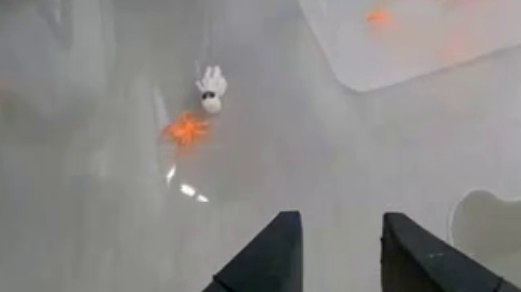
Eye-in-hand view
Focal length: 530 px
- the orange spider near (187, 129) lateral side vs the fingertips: left
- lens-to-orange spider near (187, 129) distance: 341mm
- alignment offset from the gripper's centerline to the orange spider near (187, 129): left: 85mm, down: 50mm
